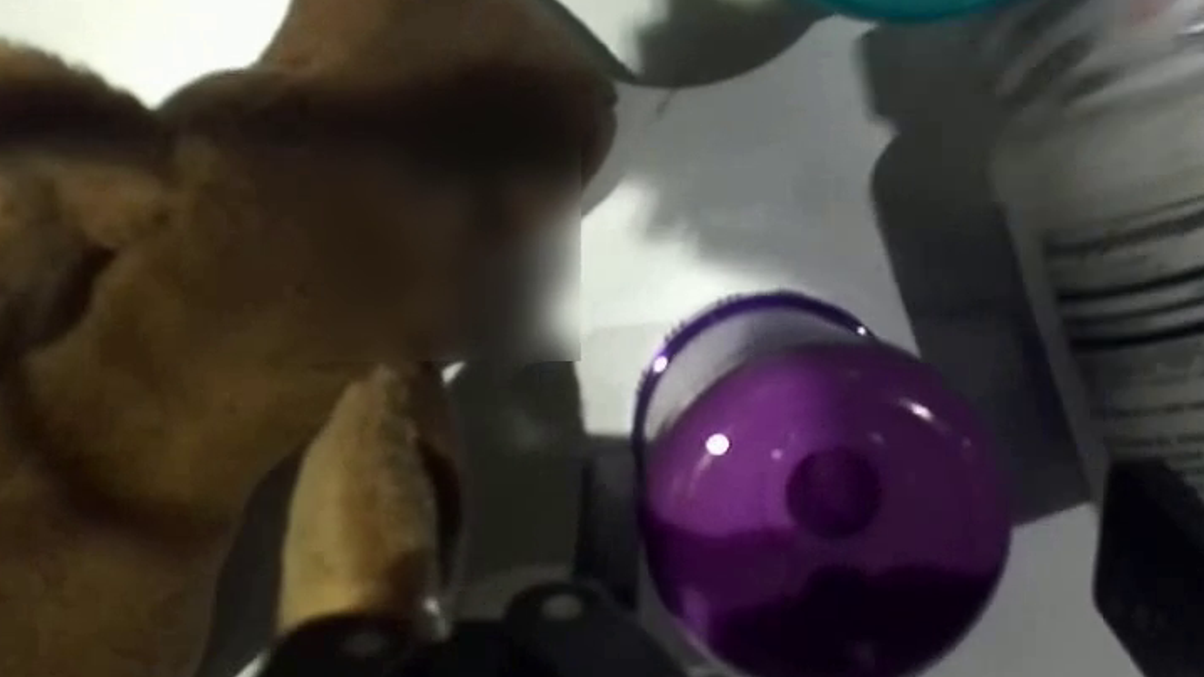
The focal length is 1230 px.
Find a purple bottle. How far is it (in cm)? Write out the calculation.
Position in the image: (821, 481)
Endpoints: (641, 511), (1001, 475)
Size in pixels = √((1001 − 641)² + (511 − 475)²) = 362 px
Actual size ≈ 4.3 cm
Distance = focal length × actual size ÷ size in pixels = 1230 × 4.3 ÷ 362 = 14.6 cm
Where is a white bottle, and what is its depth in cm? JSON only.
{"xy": [1172, 167], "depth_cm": 15.3}
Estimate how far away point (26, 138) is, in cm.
13.2
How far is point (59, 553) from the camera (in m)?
0.150
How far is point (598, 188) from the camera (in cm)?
19.6
